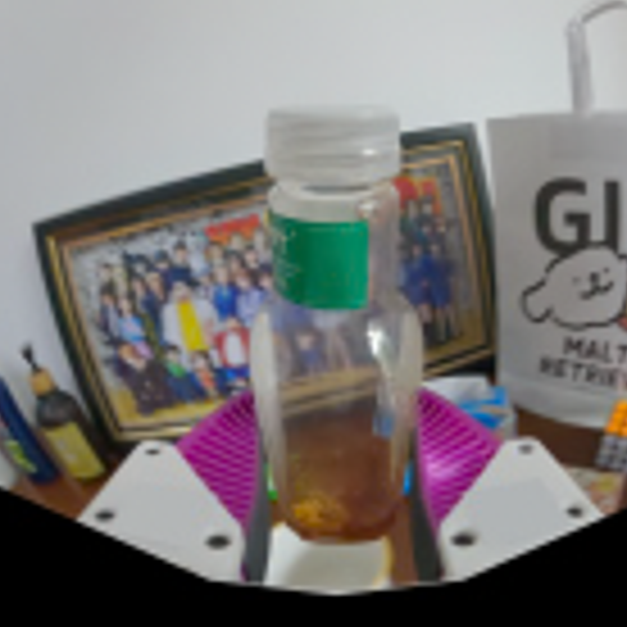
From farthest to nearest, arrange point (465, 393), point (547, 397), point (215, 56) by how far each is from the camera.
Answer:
point (215, 56)
point (547, 397)
point (465, 393)

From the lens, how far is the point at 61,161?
1.489 feet

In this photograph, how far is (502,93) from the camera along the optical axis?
0.50m

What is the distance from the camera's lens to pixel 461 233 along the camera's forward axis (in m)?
0.49

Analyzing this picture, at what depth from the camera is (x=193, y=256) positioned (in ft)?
1.54

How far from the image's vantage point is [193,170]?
489 mm

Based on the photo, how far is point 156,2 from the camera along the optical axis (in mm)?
393

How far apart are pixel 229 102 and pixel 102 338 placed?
0.36m

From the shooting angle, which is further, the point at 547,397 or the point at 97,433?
the point at 97,433

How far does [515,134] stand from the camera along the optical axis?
312 mm

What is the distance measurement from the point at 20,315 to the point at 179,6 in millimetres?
538

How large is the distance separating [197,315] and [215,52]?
350mm

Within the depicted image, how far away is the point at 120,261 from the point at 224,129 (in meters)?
0.22

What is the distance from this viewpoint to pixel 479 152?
0.45m

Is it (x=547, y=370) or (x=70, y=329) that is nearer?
(x=547, y=370)

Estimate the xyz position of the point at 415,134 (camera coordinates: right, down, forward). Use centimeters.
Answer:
(12.4, -21.4, 43.4)

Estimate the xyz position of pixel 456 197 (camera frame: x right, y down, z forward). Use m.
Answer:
(0.187, -0.146, 0.477)

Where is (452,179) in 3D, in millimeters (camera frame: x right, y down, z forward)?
(180, -169, 471)

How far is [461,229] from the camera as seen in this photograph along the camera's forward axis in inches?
19.21

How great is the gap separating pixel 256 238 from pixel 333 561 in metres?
0.36

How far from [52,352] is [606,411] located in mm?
776

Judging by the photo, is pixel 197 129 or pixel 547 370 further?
pixel 197 129

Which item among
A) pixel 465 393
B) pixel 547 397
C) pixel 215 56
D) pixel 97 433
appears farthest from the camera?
pixel 97 433
